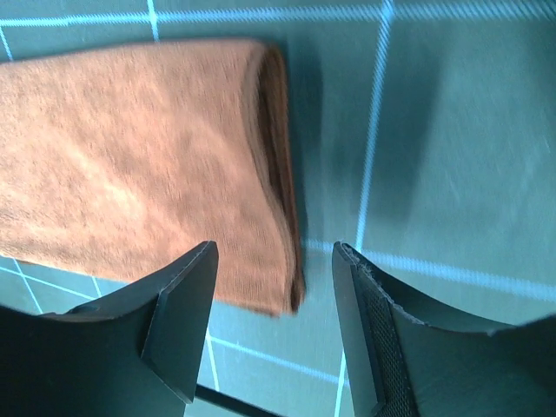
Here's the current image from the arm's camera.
### The brown towel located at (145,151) — depth?
Options: 18cm | 5cm | 9cm
18cm

### Tell me the sideways distance I'd have to cover to line up with the brown towel.
Options: 7cm right | 7cm left
7cm left

